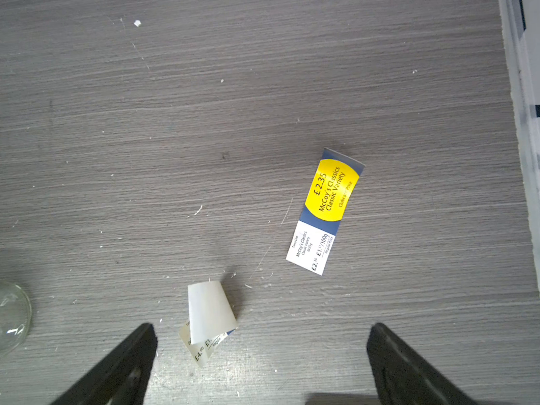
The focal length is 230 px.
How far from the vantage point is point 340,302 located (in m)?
0.221

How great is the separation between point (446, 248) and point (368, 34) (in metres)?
0.218

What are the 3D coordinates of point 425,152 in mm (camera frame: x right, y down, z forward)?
(154, -46, 228)

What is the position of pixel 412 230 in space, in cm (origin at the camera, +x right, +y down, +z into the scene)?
(13.8, 2.6, 22.3)

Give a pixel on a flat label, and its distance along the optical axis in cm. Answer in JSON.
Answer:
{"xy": [325, 210], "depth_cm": 22.6}

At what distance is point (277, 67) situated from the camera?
24.4cm

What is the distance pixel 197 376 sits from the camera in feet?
0.729

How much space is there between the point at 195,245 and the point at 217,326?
0.081 m

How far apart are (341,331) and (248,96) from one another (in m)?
0.242

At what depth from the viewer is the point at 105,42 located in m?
0.256

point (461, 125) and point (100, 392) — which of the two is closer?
point (100, 392)

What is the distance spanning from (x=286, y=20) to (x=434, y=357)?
348 millimetres

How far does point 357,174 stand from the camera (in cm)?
21.9

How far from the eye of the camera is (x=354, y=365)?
216 millimetres

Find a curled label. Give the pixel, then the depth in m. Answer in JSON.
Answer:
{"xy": [210, 319], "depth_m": 0.179}

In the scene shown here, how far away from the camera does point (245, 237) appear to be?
0.231 m

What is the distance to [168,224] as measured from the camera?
23.6cm

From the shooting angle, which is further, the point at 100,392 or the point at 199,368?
the point at 199,368

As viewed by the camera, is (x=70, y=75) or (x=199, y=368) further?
(x=70, y=75)
